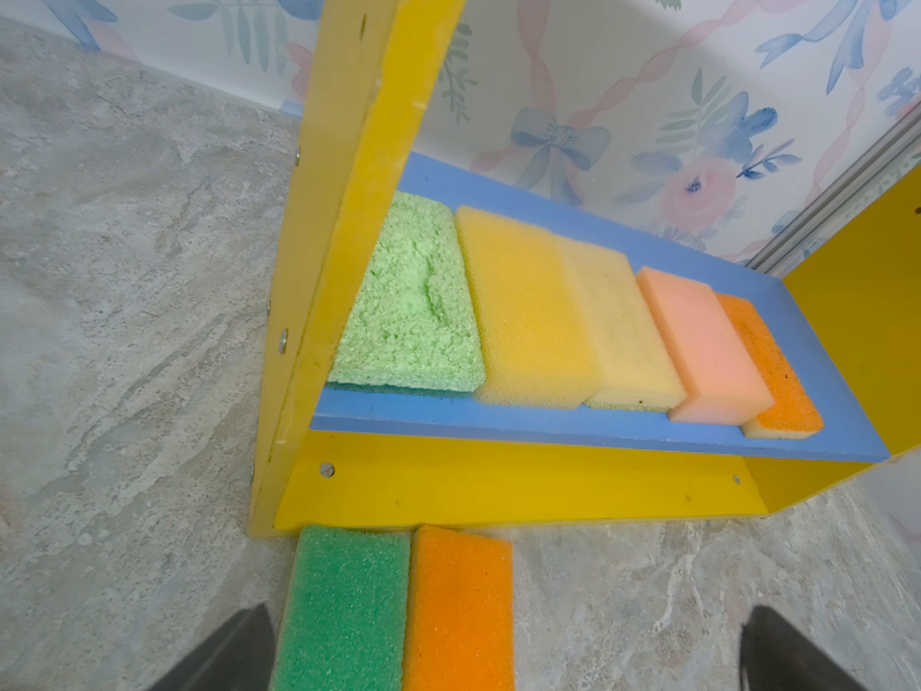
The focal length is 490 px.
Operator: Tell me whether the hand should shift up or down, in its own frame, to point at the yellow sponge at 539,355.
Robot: Down.
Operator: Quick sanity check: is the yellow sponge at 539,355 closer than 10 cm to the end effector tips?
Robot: No.
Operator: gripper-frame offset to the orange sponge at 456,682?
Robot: Left by 2.6 cm, down by 20.1 cm, forward by 11.4 cm.
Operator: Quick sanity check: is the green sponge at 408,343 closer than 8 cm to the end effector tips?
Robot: No.
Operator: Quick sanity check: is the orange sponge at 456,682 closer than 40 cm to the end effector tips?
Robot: Yes.
